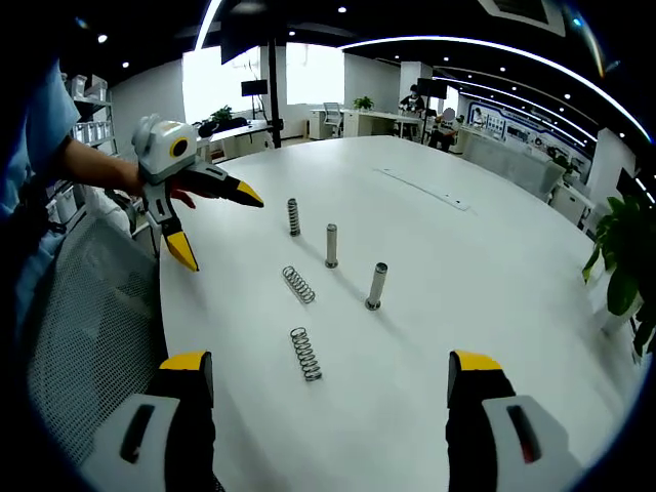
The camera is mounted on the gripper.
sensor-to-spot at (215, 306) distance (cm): 22
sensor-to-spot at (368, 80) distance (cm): 420
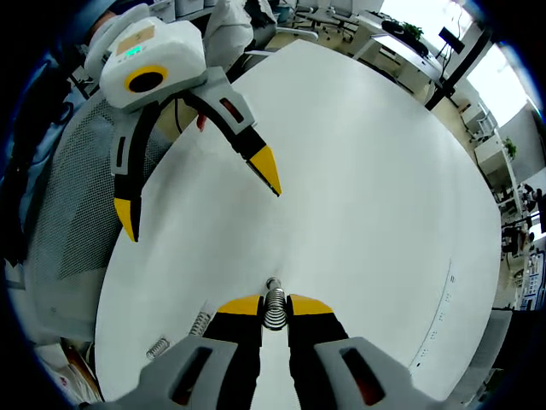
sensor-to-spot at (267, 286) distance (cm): 20
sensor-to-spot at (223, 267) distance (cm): 20
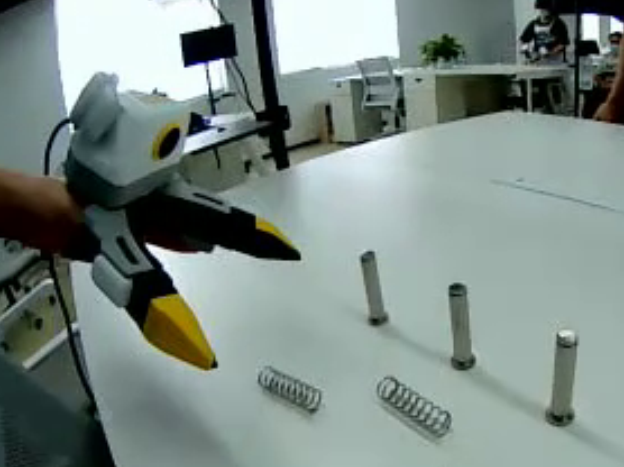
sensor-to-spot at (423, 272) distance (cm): 42
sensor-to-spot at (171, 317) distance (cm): 24
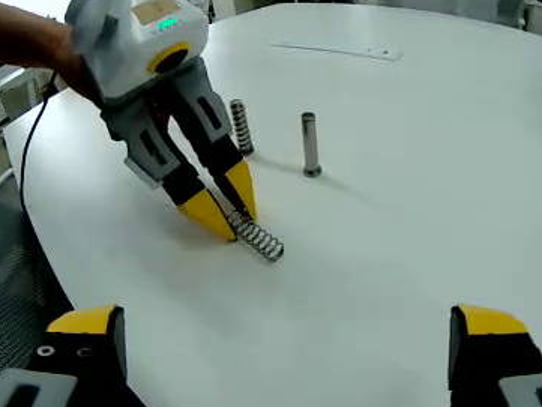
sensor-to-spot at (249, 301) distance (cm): 20
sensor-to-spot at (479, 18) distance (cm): 74
